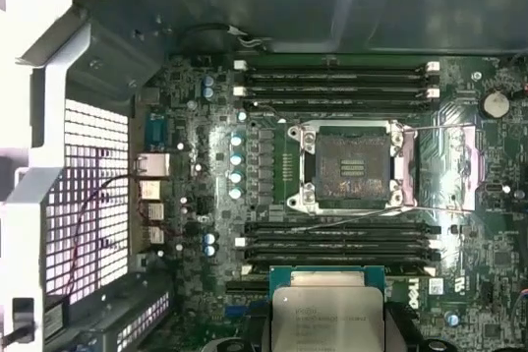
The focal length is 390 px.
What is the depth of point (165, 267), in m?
0.314
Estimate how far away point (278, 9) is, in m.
0.224
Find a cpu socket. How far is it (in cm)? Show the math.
Position in the image: (355, 162)
Endpoints: (300, 167), (411, 167)
Apparent size = 411 - 300 = 111 px
True size ~ 8.7 cm
Depth = focal length * true size / apparent size = 390 * 8.7 / 111 = 30.6 cm
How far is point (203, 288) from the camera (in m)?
0.314
